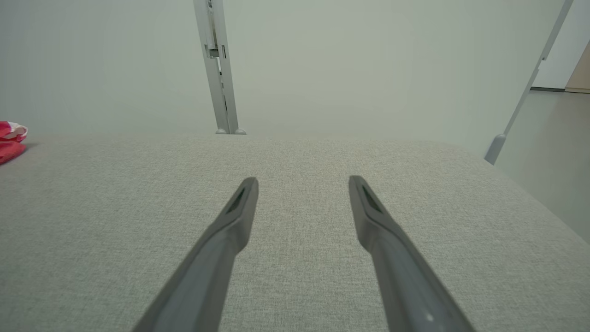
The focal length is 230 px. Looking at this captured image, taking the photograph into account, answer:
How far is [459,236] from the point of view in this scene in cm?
24.0

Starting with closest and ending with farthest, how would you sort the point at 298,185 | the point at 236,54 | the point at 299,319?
the point at 299,319
the point at 298,185
the point at 236,54

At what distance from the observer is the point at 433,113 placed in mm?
767

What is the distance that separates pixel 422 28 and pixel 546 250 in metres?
0.637

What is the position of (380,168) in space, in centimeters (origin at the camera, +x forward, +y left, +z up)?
(34.6, -13.1, -0.5)

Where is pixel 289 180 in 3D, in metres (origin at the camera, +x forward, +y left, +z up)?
(0.309, 0.007, -0.022)

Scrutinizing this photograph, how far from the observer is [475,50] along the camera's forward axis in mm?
662

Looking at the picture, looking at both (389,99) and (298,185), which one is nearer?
(298,185)

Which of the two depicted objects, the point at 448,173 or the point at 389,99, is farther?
the point at 389,99

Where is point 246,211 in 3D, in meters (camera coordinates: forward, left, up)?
(0.088, 0.018, -0.018)

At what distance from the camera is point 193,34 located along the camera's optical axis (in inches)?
25.51

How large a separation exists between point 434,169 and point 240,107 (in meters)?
0.605

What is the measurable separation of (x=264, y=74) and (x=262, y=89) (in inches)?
1.74

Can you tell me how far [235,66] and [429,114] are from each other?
657mm

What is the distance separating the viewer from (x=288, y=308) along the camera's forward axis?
0.178 metres

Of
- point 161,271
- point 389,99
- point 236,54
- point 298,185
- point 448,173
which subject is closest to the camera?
point 161,271

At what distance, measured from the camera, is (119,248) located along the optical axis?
0.706ft

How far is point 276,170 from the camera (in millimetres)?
331

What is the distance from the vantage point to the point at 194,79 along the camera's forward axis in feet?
2.332

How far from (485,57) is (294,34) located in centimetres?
58.6

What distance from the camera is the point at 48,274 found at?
192mm

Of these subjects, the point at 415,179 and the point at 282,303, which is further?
the point at 415,179

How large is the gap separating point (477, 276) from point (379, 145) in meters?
0.255
